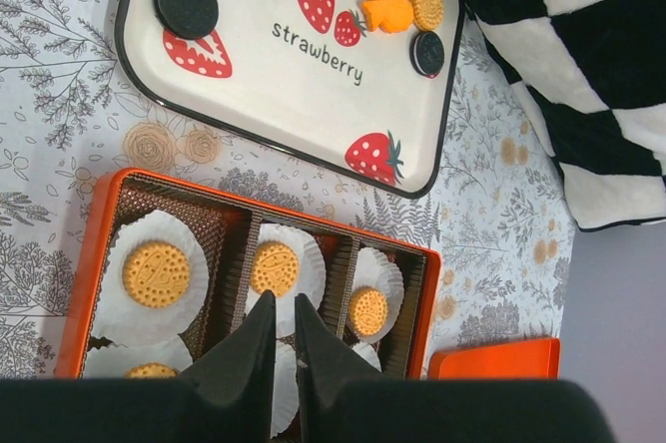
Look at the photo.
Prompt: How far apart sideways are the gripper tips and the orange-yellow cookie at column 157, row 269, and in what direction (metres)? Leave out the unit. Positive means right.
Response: -0.097

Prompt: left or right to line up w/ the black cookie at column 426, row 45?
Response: right

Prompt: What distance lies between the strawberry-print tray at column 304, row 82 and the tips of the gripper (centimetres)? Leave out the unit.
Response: 29.2

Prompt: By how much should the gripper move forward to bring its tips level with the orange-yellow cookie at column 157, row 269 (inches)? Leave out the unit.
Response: 4.1

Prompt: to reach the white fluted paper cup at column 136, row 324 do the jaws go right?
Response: Nope.

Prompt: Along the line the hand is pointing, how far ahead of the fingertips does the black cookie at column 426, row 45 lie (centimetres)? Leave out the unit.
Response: 38.2

